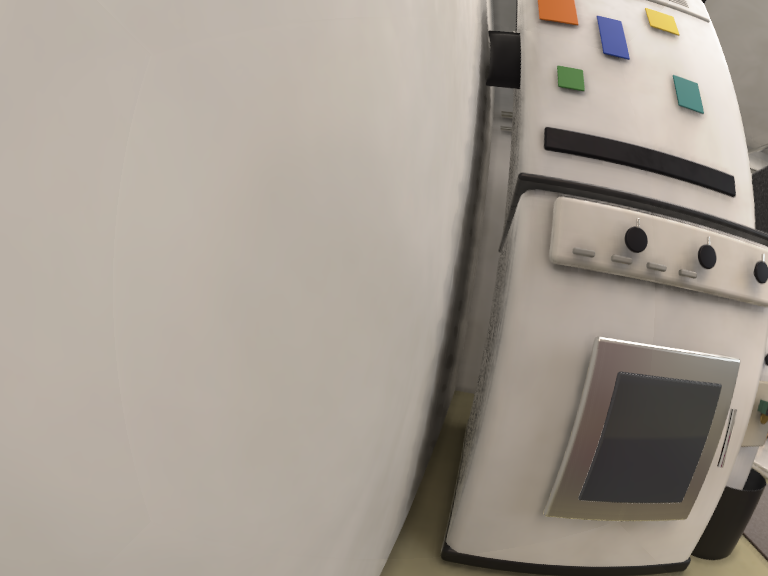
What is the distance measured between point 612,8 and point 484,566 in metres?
1.783

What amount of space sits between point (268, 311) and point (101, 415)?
0.272 feet

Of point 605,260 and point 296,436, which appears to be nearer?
point 296,436

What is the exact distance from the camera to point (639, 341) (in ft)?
2.094

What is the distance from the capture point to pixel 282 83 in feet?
0.387

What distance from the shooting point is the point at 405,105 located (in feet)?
0.898

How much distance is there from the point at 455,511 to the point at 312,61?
0.997 meters

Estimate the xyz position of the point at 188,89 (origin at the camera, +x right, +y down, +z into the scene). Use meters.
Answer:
(-0.057, -0.058, 0.078)

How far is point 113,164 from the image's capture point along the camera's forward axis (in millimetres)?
62

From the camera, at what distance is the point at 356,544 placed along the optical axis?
36.4 centimetres

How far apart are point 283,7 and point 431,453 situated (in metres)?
1.593

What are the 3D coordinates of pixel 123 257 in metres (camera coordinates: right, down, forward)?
(-0.067, -0.008, 0.071)

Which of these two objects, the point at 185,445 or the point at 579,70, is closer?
the point at 185,445

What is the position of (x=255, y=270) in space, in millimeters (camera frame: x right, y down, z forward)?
(-50, -7, 128)

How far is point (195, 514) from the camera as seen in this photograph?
0.101 meters

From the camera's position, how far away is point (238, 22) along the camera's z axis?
8.5 cm

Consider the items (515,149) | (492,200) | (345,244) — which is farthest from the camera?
(492,200)

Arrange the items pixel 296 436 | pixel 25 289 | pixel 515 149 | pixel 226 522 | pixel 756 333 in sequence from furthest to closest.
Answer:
pixel 515 149
pixel 756 333
pixel 296 436
pixel 226 522
pixel 25 289

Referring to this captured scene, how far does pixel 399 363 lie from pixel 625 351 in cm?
52.0

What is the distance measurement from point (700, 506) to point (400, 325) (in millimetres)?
1051

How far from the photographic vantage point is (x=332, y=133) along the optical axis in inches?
6.53

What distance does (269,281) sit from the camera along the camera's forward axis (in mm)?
139

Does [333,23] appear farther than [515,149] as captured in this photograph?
No
